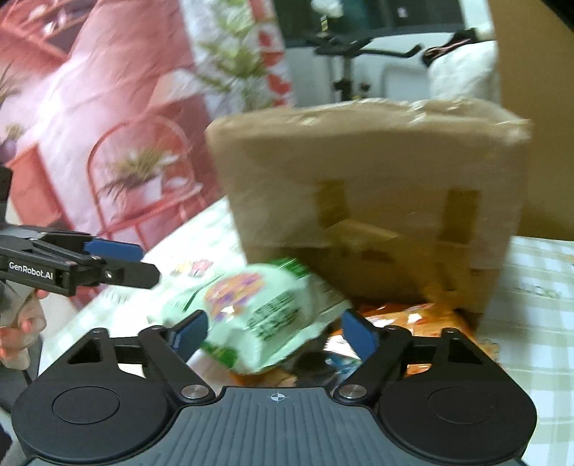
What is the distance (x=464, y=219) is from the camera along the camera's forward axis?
7.14 inches

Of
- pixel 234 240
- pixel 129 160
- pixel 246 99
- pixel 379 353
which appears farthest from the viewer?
pixel 246 99

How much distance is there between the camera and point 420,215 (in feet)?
0.655

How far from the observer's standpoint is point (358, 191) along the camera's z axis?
0.700 ft

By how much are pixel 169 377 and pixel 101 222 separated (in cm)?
103.4

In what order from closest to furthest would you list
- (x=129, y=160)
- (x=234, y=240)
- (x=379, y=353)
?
(x=379, y=353) < (x=234, y=240) < (x=129, y=160)

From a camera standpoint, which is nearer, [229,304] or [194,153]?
[229,304]

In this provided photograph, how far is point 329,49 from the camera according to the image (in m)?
0.817

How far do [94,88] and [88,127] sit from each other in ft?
0.482

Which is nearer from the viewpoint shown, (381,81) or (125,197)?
(125,197)

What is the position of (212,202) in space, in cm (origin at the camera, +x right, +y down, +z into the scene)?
(-27.8, -20.9, 108.8)

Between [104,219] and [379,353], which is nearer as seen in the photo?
[379,353]

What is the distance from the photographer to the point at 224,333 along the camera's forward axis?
190 millimetres

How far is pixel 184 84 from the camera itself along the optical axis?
2.661 feet

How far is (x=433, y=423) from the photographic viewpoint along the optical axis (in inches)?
1.60

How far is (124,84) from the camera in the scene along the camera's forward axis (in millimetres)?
691

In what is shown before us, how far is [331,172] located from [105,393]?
211 mm

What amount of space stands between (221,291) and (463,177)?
21.3cm

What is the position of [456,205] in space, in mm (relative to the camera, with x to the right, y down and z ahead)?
(143, -38, 178)

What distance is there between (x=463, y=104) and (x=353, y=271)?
0.286m

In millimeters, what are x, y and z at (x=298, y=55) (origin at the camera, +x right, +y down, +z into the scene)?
(119, -1171, 1280)

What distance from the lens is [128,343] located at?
7.8 cm

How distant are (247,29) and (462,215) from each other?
1.113m
